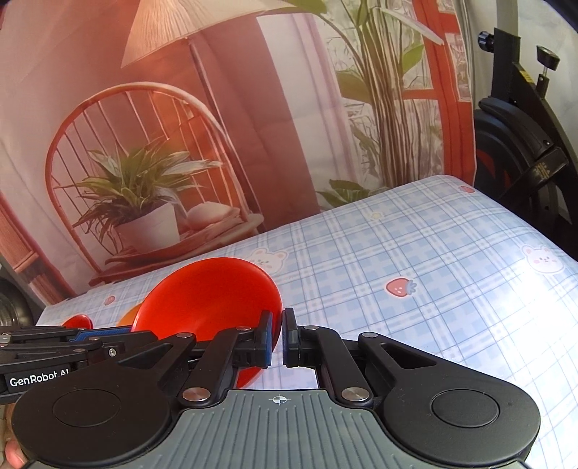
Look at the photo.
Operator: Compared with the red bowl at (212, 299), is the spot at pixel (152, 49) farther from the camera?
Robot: yes
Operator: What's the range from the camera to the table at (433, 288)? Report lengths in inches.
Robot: about 9.1 in
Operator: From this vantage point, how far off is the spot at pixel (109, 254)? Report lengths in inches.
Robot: about 20.7 in
